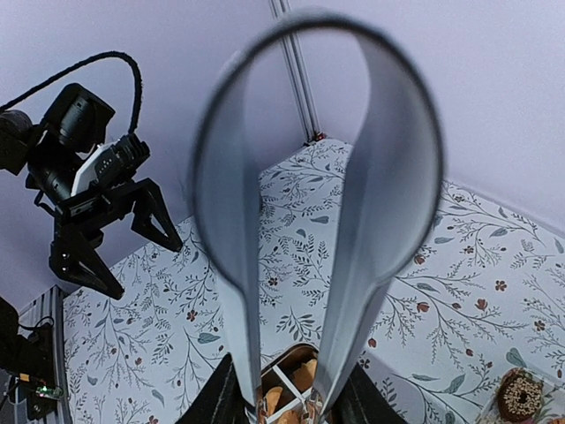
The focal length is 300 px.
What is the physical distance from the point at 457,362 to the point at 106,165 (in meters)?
0.392

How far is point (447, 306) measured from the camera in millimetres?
304

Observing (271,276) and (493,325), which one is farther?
(271,276)

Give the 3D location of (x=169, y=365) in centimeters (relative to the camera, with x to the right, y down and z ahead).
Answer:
(-14.9, 20.1, 33.7)

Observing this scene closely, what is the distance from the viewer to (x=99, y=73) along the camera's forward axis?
0.438 m

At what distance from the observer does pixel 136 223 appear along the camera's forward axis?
12.85 inches

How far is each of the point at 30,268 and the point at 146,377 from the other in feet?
1.366

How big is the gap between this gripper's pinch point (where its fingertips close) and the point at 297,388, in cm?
18.4

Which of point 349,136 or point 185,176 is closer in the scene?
point 185,176

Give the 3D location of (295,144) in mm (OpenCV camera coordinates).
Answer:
(30, -167, 749)

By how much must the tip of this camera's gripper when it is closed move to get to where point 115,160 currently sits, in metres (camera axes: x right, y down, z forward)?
(-0.144, -0.095, 0.133)

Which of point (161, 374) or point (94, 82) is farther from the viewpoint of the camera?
point (94, 82)

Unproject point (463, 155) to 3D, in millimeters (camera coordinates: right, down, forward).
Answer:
(302, -93, 436)

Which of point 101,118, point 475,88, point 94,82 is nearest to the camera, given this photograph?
point 101,118

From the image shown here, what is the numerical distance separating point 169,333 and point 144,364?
0.059 metres

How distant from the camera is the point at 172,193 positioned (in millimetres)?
616

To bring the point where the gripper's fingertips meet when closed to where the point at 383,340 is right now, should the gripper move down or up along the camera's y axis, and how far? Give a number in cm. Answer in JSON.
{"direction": "down", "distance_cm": 9.2}

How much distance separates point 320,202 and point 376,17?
0.341 meters

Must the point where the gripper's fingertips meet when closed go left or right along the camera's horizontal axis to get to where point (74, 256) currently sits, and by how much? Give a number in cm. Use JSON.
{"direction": "left", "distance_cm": 18.9}

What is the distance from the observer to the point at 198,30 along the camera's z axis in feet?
1.676

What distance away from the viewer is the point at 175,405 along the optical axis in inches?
11.39

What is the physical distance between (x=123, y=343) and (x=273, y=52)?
64.8cm

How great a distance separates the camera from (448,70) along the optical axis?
1.235 ft

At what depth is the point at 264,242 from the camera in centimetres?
47.6

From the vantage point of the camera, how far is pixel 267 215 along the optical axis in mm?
531

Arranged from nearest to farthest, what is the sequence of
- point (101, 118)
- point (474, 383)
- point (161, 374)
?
point (474, 383) → point (101, 118) → point (161, 374)

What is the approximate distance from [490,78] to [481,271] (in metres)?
0.266
